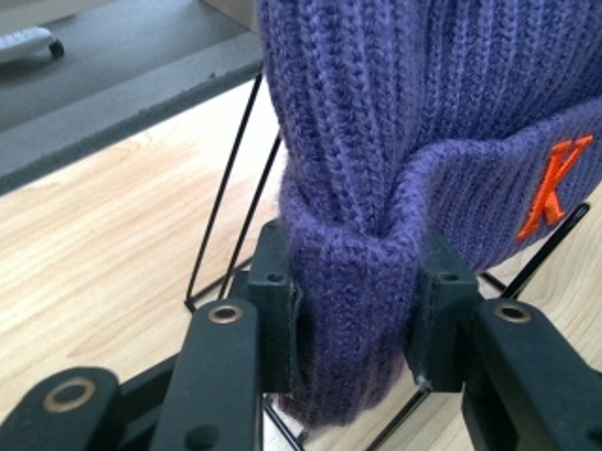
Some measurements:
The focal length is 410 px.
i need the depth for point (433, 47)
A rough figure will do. 8 centimetres from the camera.
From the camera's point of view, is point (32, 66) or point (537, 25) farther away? The farther one is point (32, 66).
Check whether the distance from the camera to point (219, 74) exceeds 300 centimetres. No
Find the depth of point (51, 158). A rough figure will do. Roughly 122 centimetres.
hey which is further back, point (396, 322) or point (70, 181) Probably point (70, 181).
